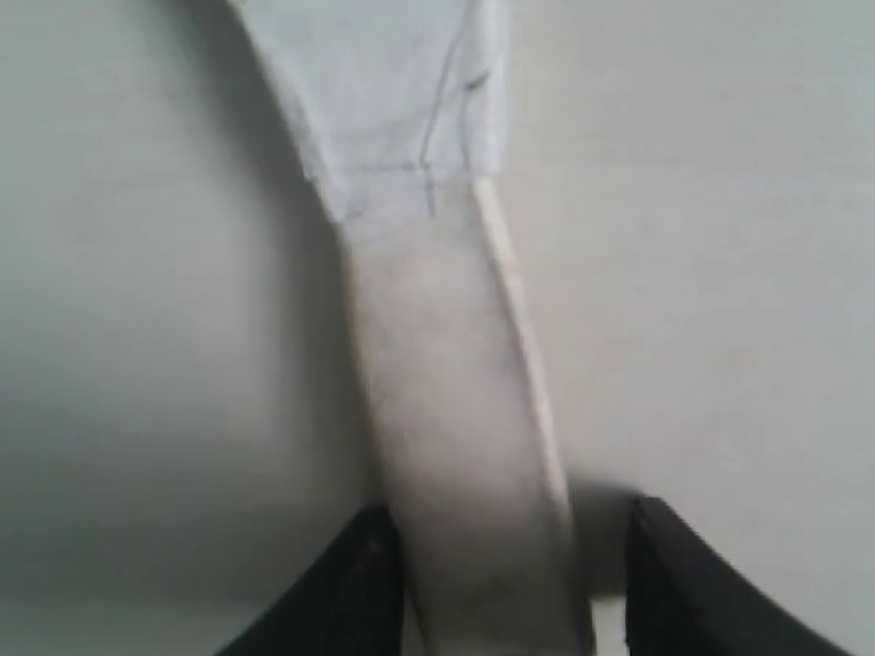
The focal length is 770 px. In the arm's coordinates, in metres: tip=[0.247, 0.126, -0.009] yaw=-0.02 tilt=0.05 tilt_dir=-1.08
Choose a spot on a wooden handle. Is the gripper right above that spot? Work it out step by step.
Wooden handle: pixel (457, 408)
Going straight down, the gripper lands at: (510, 564)
Offset right in the picture ~ -0.009 m
Offset up in the picture ~ 0.031 m
Picture right, in the arm's axes = (cos(yaw), sin(yaw)) = (cos(-0.02), sin(-0.02)) = (1.000, -0.020)
Picture up, in the arm's axes = (-sin(yaw), cos(yaw)) = (0.020, 1.000)
Move = offset right * picture right + offset up * picture up = -0.009 * (1.000, -0.020) + 0.031 * (0.020, 1.000) = (-0.008, 0.031) m
Target = tip + move = (0.247, 0.126) + (-0.008, 0.031) = (0.239, 0.157) m
Length of the move = sqrt((-0.008)**2 + 0.031**2) = 0.032 m
Lined up (within 0.02 m)? 0.032 >= 0.02, so no
